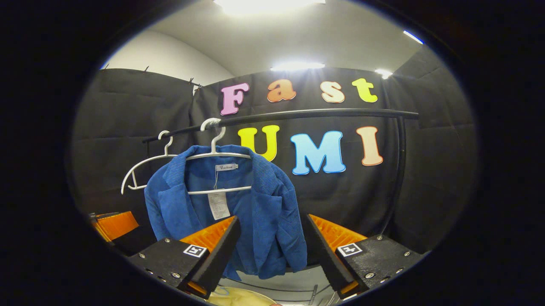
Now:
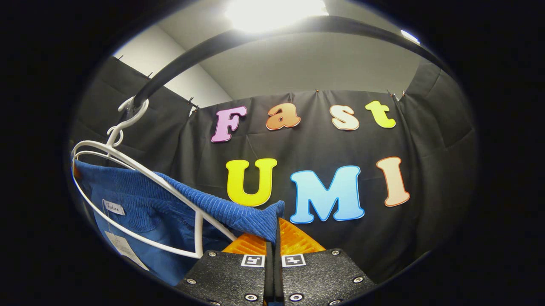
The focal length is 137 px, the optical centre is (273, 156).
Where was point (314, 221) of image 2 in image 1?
[310, 172]
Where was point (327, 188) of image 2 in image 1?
[317, 148]
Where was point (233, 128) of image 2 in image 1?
[239, 102]
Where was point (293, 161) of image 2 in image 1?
[292, 127]
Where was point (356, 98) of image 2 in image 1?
[344, 75]
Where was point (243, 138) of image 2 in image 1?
[249, 110]
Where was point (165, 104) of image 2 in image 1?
[170, 90]
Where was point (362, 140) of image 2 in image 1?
[346, 111]
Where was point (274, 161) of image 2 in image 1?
[277, 127]
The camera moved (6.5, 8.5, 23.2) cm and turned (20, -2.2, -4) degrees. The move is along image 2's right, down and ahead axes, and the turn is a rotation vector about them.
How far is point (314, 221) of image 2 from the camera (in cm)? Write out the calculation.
In image 1: (310, 172)
Lens distortion: too large to triangulate
Depth ≈ 56.1 cm
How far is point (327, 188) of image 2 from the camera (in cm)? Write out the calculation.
In image 1: (317, 148)
Lens distortion: too large to triangulate
Depth ≈ 62.3 cm
